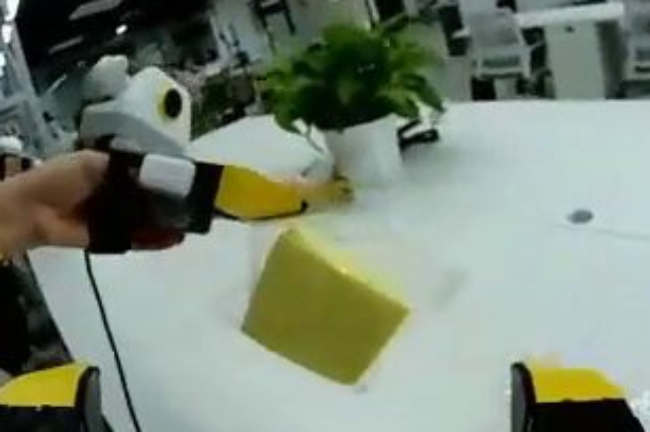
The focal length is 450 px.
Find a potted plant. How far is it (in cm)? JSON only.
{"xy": [358, 81], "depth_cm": 79.6}
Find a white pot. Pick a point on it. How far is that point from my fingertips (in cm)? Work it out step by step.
Where the fingertips would meet: at (341, 358), depth ≈ 12.8 cm
White pot: at (365, 149), depth ≈ 84.6 cm
Ahead = object depth - fingertip depth = 84.6 - 12.8 = 71.8 cm
Right of the fingertips ≈ 10.5 cm
Down from the fingertips ≈ -10.5 cm
Straight-line distance = sqrt(ahead^2 + right^2 + down^2) = sqrt(71.8^2 + 10.5^2 + (-10.5)^2) = 73.3 cm
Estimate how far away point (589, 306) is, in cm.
39.0
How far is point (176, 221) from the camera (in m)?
0.280
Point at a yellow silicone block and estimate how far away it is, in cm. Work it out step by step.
Position in the image: (327, 318)
Edges: (262, 273), (380, 352)
Span in pixels = sqrt((380 - 262)^2 + (352 - 273)^2) = 142 px
Actual span ≈ 8.0 cm
Depth = focal length * actual span / span in pixels = 450 * 8.0 / 142 = 25.4 cm
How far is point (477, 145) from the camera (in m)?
0.928
